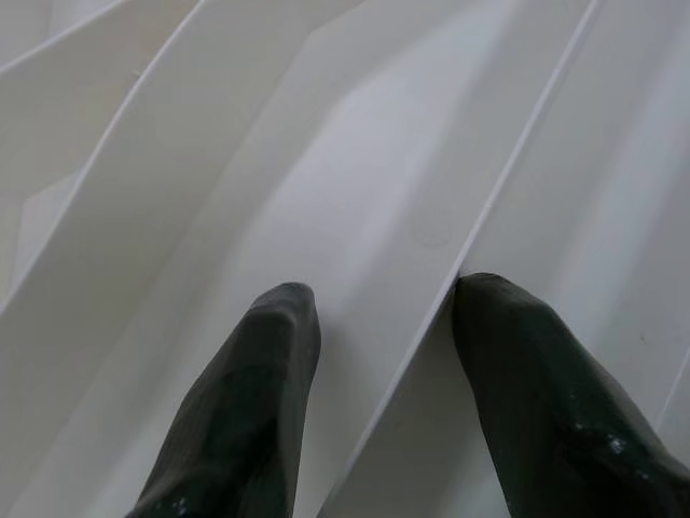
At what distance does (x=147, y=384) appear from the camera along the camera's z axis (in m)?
0.121

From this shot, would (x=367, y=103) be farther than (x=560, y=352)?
Yes

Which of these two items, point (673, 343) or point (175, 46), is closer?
point (673, 343)

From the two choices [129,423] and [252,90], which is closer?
[129,423]

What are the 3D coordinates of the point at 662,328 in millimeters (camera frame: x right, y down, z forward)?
(70, 15, 97)

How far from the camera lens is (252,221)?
133 millimetres

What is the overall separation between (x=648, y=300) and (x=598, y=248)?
0.052 feet

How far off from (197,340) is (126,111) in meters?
0.064

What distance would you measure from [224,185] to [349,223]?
4.4 cm

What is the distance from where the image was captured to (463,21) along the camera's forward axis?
13.8cm

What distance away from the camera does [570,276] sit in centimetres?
10.7

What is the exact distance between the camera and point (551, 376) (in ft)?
0.204

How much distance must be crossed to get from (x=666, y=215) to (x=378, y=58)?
9.5 cm

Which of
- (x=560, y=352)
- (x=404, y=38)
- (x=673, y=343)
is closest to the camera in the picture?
(x=560, y=352)

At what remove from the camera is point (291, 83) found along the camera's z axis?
151 millimetres

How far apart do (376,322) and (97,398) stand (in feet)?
0.263

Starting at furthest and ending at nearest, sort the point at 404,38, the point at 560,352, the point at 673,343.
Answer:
the point at 404,38 → the point at 673,343 → the point at 560,352

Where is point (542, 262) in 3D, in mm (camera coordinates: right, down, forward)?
(48, 1, 108)

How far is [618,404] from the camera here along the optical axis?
0.198 ft

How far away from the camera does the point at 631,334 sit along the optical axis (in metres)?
0.099

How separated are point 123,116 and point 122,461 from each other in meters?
0.091

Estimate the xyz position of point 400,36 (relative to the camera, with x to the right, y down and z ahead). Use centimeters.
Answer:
(1.8, -7.4, 14.4)

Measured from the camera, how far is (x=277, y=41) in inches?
5.78
